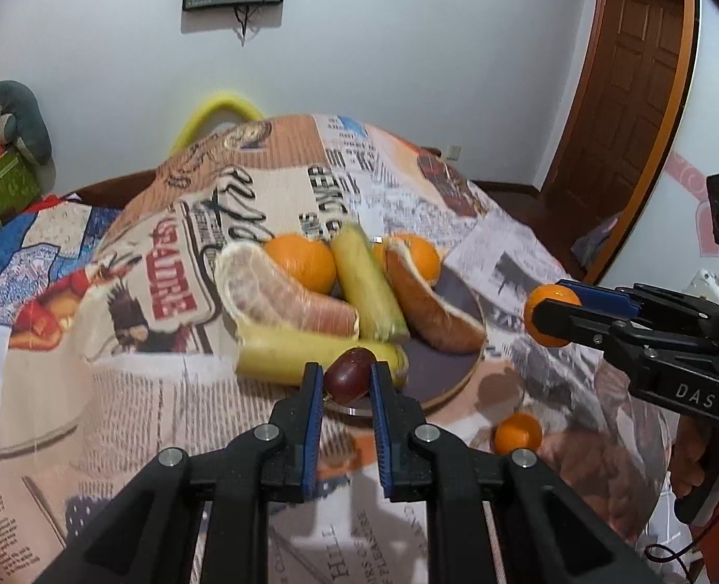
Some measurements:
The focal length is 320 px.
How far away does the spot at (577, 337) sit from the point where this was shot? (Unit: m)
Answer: Depth: 0.124 m.
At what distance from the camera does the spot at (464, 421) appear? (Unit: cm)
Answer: Close to 20.4 cm.
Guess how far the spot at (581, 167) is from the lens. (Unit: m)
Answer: 1.625 m, roughly.
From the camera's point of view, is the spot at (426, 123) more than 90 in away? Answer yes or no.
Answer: no
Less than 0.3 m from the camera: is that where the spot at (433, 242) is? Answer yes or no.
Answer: no
